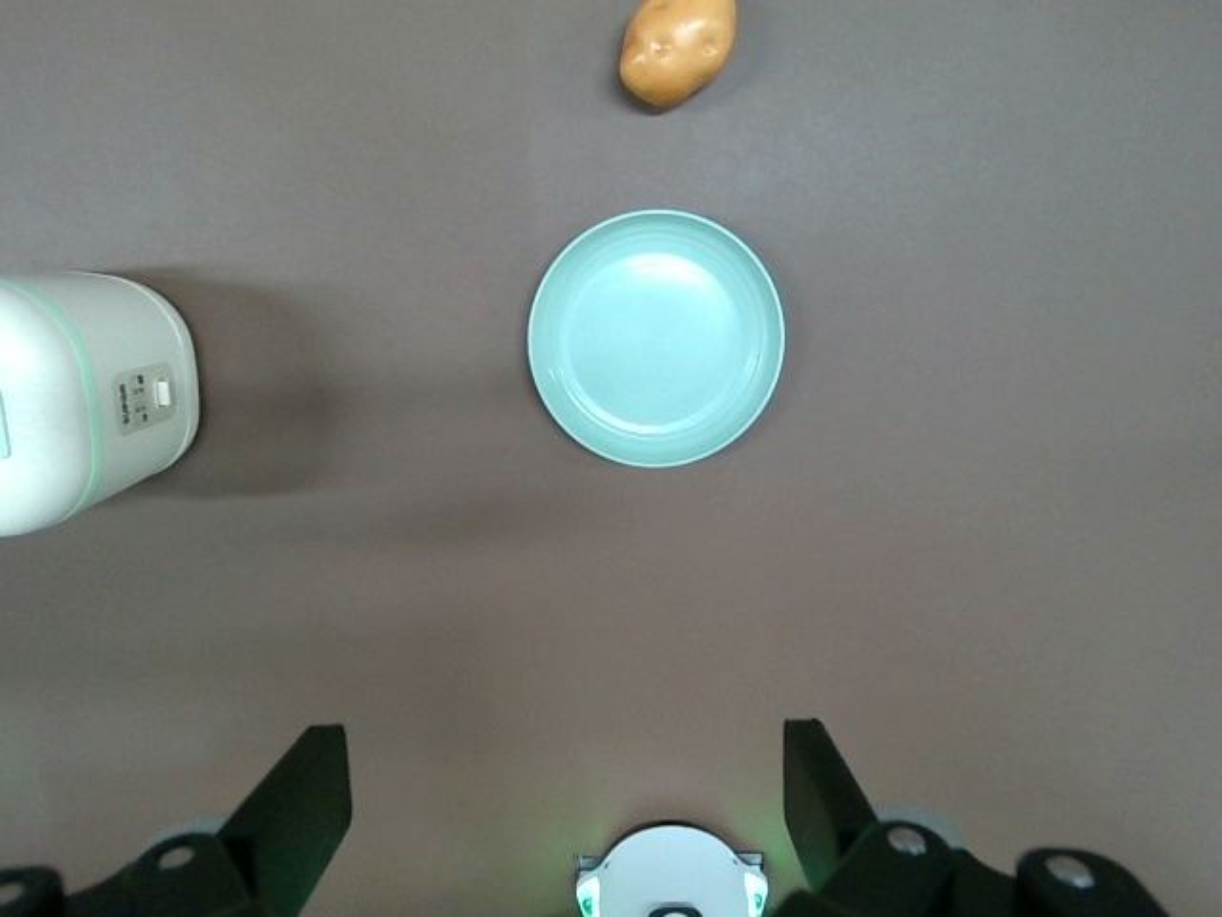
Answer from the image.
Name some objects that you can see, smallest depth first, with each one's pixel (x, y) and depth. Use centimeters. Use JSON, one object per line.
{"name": "white round device", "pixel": [100, 386], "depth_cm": 46.3}
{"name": "brown potato", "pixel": [671, 48], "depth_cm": 49.3}
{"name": "turquoise plate", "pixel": [657, 337], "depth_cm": 58.2}

